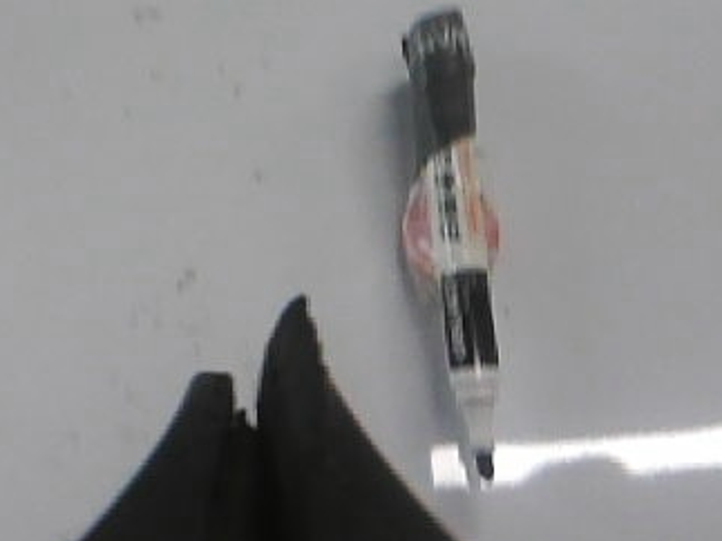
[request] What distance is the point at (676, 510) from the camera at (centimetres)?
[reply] 33.3
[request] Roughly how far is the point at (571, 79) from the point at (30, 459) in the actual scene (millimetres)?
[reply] 210
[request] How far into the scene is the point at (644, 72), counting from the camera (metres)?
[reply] 0.363
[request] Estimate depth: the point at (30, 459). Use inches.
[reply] 13.2
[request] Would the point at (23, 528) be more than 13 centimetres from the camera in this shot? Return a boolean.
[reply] True
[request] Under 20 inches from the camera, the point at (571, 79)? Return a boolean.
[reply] True
